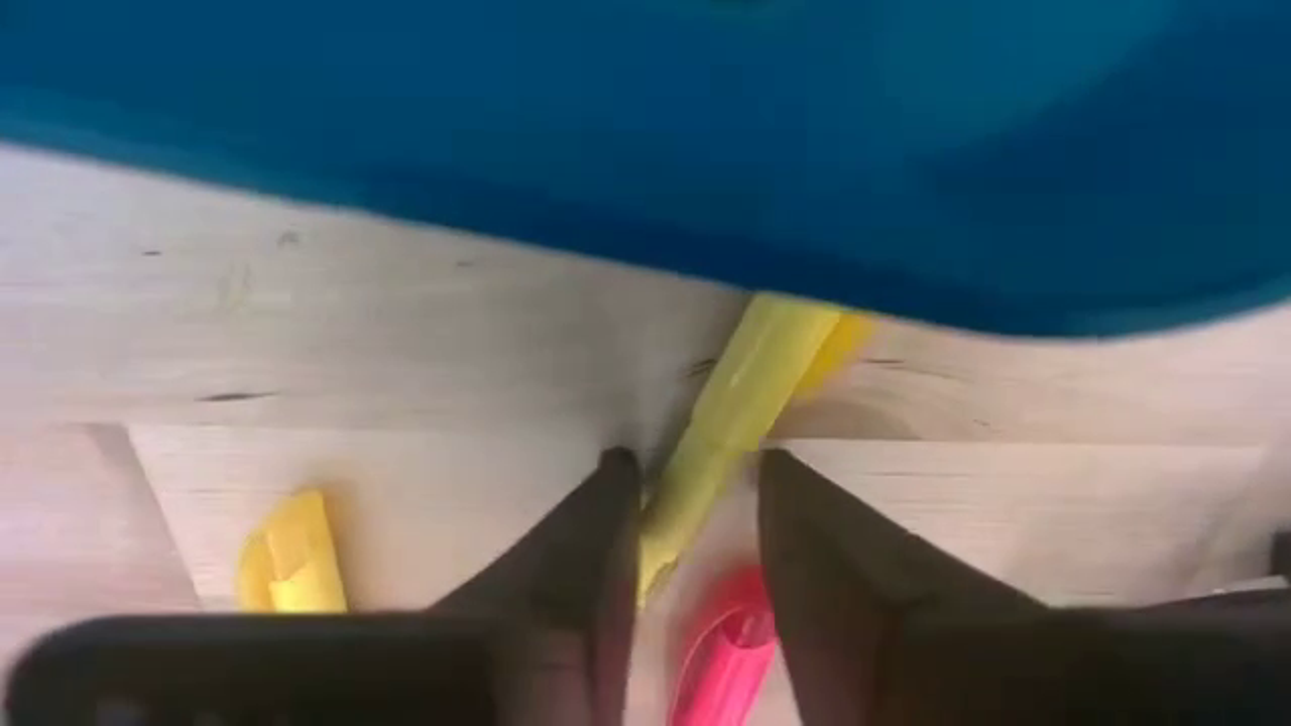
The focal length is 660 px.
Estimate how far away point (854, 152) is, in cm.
8.4
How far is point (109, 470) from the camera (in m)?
0.112
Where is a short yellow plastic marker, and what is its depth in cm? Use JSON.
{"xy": [289, 573], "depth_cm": 10.9}
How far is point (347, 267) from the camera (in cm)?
9.3
